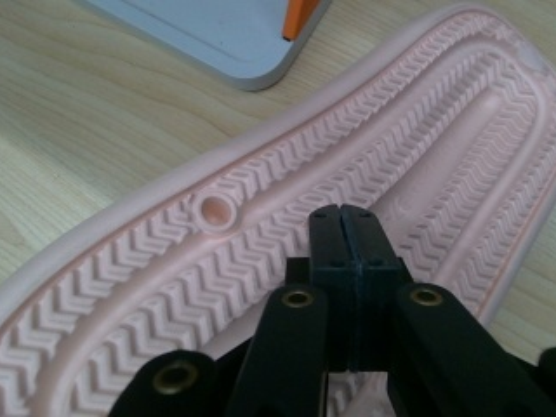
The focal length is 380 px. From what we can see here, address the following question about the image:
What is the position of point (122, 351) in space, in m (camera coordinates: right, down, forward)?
(-0.040, 0.037, 0.100)

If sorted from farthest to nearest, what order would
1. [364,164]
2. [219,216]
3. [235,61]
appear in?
1. [235,61]
2. [364,164]
3. [219,216]

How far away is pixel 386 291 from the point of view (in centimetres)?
7.9

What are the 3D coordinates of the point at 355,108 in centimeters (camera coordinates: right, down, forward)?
(3.4, -4.3, 16.0)

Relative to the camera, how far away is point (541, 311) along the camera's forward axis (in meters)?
0.170

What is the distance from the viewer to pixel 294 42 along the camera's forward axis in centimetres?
19.6

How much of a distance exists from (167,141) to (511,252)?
6.98 inches

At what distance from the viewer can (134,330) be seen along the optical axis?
0.104 meters

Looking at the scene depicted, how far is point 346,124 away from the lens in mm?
158

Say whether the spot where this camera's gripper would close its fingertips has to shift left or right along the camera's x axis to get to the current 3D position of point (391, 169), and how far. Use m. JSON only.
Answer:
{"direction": "right", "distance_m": 0.030}

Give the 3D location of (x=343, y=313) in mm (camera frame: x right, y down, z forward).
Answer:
(14, 23, 81)

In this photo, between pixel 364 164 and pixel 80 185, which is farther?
pixel 80 185

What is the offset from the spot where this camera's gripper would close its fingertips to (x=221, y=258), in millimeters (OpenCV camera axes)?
(-36, 10, 15)

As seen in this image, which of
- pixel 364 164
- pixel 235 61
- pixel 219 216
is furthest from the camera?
pixel 235 61

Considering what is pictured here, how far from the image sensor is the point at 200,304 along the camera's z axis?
11.4 centimetres

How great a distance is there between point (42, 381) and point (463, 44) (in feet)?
0.670

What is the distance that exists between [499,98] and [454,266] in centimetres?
9.0

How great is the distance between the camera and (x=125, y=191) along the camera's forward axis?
207 mm

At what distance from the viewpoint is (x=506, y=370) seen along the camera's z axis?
0.052 meters

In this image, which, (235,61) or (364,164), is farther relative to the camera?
(235,61)

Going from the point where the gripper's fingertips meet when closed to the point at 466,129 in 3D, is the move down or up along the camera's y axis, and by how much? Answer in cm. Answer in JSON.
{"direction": "up", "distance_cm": 4.4}

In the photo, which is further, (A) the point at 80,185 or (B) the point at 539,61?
(A) the point at 80,185

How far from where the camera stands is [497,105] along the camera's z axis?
174 millimetres

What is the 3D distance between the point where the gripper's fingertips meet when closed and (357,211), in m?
0.012

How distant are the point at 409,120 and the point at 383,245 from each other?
0.096 m

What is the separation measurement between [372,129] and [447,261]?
0.208 feet

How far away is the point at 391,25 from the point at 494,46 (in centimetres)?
5.5
